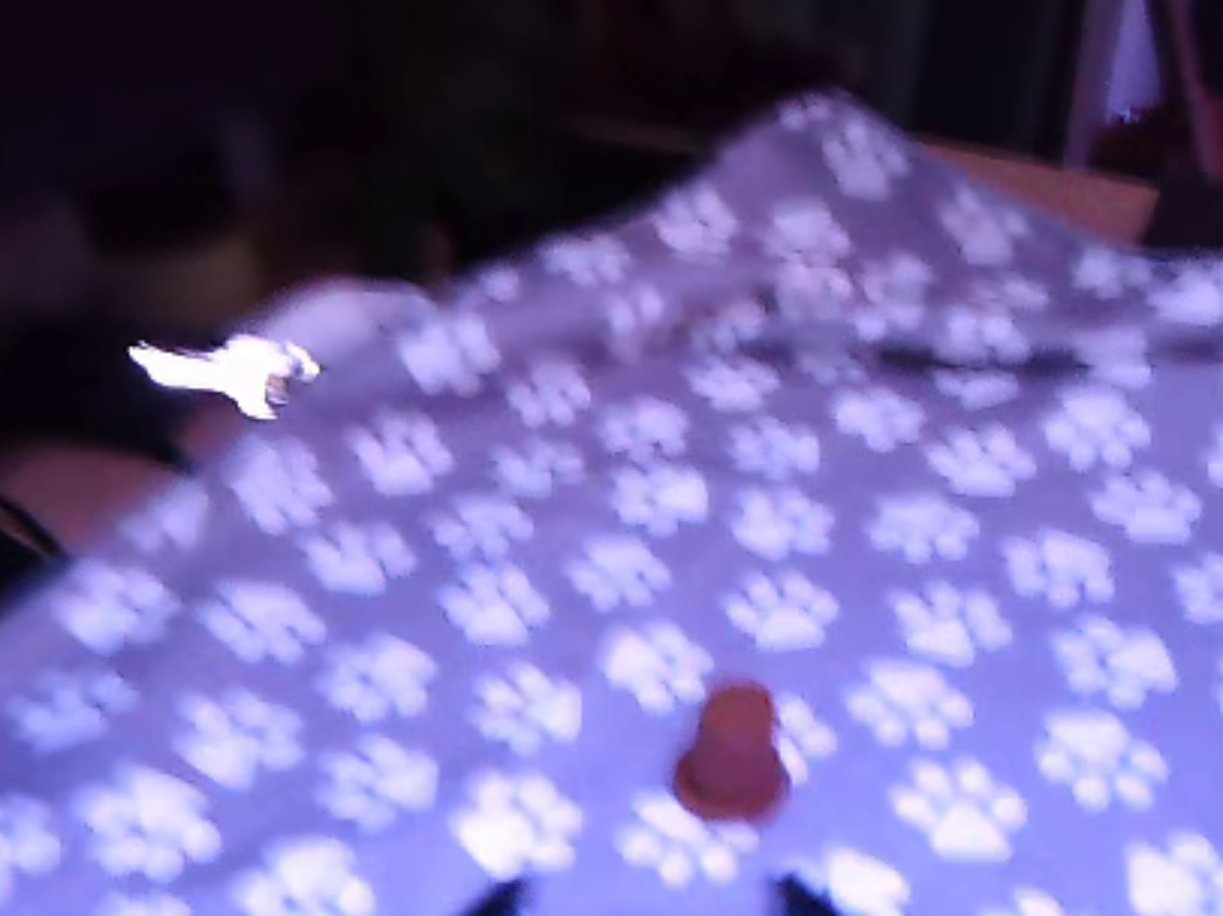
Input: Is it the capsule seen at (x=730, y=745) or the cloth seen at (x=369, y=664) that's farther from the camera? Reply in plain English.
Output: Given the capsule seen at (x=730, y=745) and the cloth seen at (x=369, y=664), the farther one from the lens is the cloth.
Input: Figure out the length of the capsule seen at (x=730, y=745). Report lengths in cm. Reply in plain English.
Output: In real life, the capsule seen at (x=730, y=745) is about 3.7 centimetres long.
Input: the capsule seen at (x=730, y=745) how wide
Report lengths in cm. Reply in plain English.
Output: The span of the capsule seen at (x=730, y=745) from edge to edge is 2.6 centimetres.
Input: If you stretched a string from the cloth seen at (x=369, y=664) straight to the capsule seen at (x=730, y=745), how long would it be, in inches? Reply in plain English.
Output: The distance of the cloth seen at (x=369, y=664) from the capsule seen at (x=730, y=745) is about 4.9 inches.
